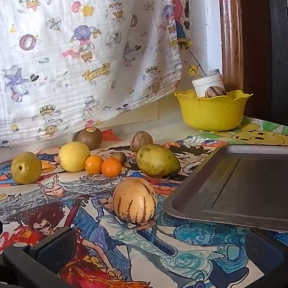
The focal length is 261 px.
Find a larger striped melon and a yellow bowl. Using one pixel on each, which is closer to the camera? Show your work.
Larger striped melon: at (134, 200), depth ≈ 27.4 cm
Yellow bowl: at (211, 111), depth ≈ 62.4 cm
Compare the depths: 27.4 < 62.4
Answer: larger striped melon
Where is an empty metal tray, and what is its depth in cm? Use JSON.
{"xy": [255, 188], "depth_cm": 35.2}
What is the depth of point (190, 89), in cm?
76.9
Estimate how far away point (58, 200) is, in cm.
33.4
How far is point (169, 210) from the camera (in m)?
0.289
